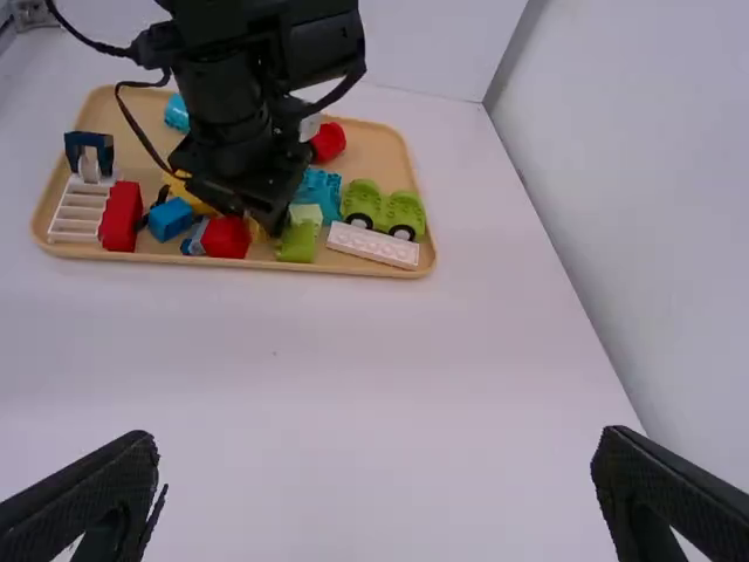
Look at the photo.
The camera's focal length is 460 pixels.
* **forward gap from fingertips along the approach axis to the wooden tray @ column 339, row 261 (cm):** 35.9
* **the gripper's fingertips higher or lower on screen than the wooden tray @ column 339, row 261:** lower
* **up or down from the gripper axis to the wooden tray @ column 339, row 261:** down
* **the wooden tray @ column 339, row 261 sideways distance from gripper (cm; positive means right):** -3.9
